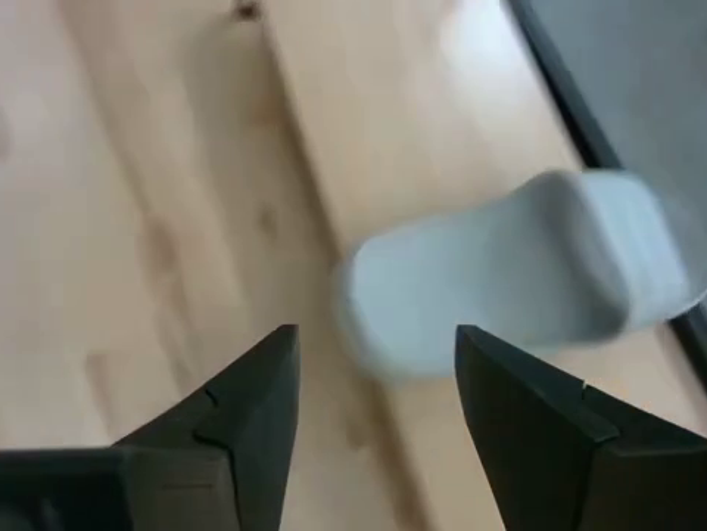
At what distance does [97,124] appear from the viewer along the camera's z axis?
30.3 cm

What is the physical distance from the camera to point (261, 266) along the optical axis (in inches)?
12.14

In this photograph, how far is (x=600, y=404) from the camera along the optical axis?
0.225ft

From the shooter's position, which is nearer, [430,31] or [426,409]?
[426,409]

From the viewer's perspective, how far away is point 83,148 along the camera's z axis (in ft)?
0.972

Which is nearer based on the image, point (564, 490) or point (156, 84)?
point (564, 490)

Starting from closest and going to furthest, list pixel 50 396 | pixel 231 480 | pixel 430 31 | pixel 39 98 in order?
pixel 231 480
pixel 50 396
pixel 39 98
pixel 430 31

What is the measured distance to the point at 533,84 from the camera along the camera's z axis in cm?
36.5

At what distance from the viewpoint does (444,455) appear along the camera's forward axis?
29.8 cm

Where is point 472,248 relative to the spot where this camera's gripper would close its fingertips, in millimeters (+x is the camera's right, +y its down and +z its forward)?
(60, -28, 171)

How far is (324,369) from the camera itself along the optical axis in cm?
30.1

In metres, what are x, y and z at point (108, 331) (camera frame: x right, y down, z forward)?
(-0.140, 0.037, 0.271)

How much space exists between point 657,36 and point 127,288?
242.6cm

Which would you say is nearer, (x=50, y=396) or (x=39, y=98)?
(x=50, y=396)

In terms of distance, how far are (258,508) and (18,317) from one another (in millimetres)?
253

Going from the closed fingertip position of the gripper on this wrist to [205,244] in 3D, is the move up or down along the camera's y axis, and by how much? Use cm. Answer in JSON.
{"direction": "up", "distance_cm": 3.1}

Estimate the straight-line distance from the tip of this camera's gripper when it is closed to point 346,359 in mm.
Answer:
202

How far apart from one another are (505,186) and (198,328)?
222 millimetres

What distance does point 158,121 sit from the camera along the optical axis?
1.036ft

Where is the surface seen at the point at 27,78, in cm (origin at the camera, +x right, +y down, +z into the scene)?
(-20.8, -11.8, 29.8)

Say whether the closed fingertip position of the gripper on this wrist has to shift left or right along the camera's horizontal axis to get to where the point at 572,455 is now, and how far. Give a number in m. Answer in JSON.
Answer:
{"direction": "right", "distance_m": 0.020}

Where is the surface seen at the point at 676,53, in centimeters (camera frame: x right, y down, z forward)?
(135.2, -88.4, 200.6)

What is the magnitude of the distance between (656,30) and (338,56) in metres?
2.290

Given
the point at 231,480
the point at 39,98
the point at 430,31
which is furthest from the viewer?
the point at 430,31

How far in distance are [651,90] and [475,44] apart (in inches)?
76.83

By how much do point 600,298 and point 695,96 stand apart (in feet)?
7.261

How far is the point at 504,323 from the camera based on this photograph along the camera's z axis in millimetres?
273
